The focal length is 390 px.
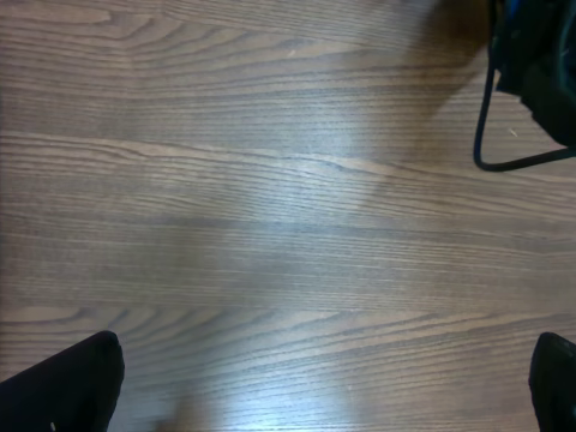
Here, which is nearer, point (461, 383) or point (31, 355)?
point (31, 355)

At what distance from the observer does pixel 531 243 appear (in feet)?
1.41

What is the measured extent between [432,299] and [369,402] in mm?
131

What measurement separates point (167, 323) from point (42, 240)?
0.454 ft

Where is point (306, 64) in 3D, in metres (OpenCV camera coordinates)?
(0.020, -0.157, 0.403)

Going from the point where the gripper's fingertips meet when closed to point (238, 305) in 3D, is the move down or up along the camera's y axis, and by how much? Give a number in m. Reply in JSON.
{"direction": "down", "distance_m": 0.056}

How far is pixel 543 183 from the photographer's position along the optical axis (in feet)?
1.41

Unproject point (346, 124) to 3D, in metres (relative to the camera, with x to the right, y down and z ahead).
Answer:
(0.062, -0.097, 0.407)

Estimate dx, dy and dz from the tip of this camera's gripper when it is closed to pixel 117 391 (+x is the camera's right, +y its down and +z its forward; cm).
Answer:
(-4.9, 0.9, 0.4)

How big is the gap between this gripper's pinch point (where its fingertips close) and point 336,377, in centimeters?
34.6

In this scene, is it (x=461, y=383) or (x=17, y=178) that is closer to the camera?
(x=17, y=178)

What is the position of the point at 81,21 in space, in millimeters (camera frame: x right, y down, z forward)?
(-194, -184, 382)

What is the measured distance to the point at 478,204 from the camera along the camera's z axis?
423 mm

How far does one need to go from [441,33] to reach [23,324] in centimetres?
51.5

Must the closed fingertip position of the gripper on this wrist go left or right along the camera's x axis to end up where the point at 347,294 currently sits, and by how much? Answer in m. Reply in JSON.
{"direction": "right", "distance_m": 0.057}

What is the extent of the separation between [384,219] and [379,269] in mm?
54

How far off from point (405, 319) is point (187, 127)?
302 millimetres

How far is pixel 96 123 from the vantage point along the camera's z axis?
1.261 ft

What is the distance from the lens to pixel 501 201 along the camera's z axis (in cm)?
42.6

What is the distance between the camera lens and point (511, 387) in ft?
1.41

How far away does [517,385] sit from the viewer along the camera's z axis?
43.0cm

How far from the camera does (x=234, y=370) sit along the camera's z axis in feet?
1.31

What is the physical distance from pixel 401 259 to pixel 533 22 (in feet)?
0.82

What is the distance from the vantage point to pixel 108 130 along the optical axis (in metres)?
0.39

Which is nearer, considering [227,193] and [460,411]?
[227,193]
